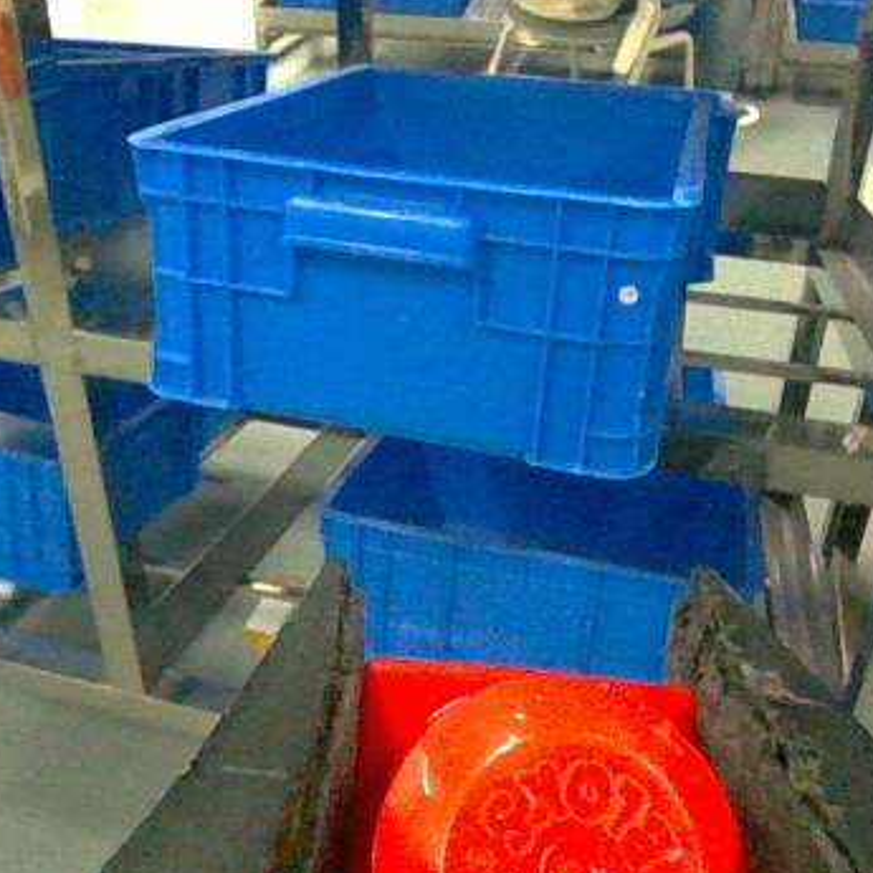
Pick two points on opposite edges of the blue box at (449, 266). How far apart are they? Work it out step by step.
Actual size ≈ 31.3 cm
Edges: (152, 242), (684, 286)
Size in the image = √((684 - 152)² + (286 - 242)²) = 534 px
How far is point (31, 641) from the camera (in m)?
1.062
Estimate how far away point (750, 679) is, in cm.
8.1
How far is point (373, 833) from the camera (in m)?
0.077
